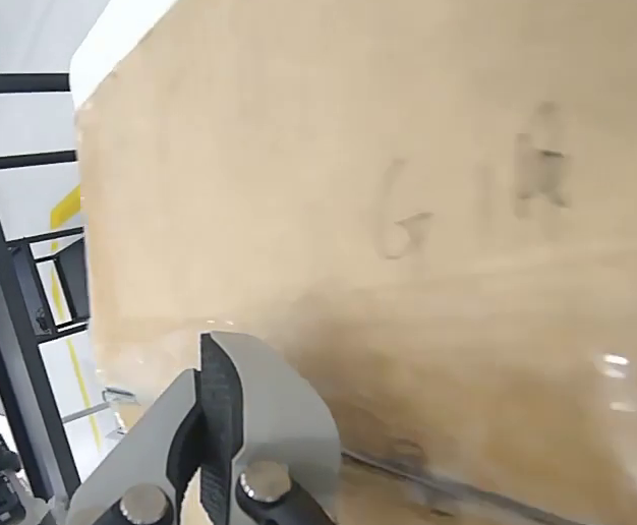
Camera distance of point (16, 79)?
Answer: about 656 mm
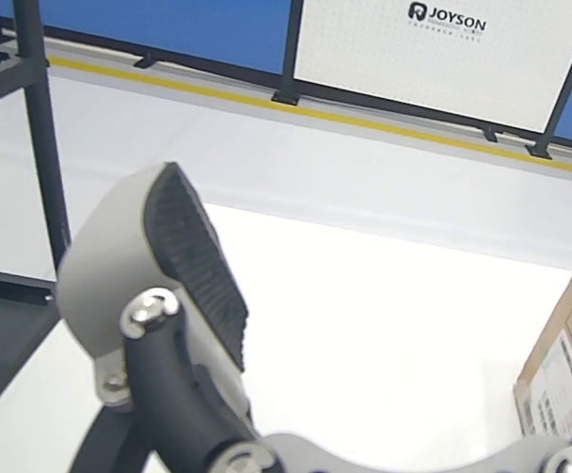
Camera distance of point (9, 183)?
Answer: about 1552 mm
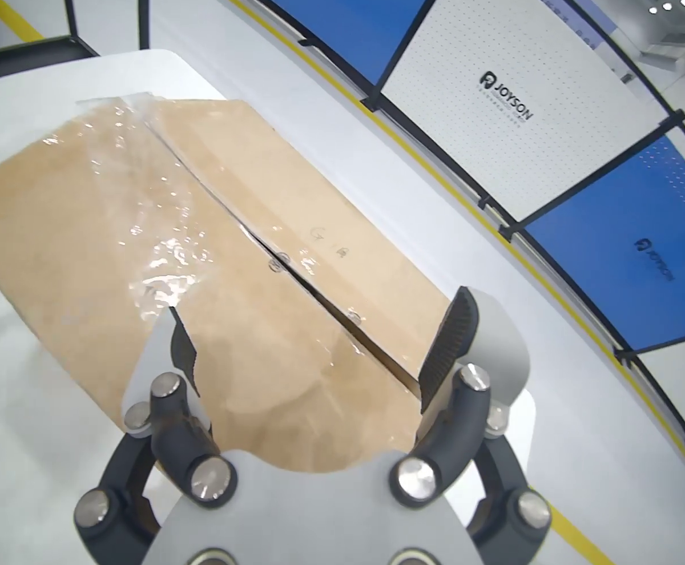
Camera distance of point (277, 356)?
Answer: about 156 mm
